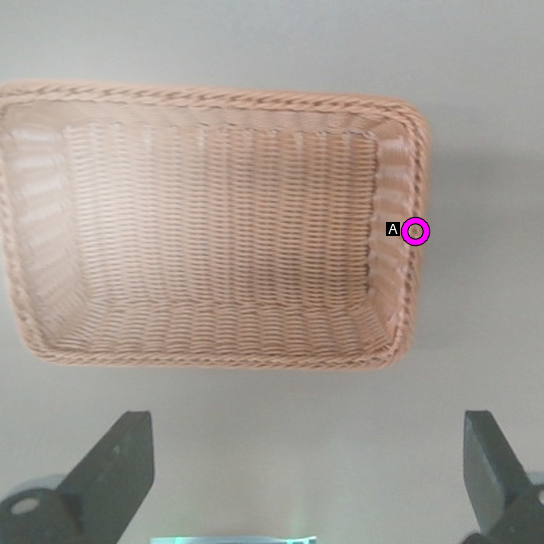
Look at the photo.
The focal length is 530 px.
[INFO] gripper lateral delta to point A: 7cm to the right
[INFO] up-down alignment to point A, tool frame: 3cm up
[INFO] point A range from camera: 43cm
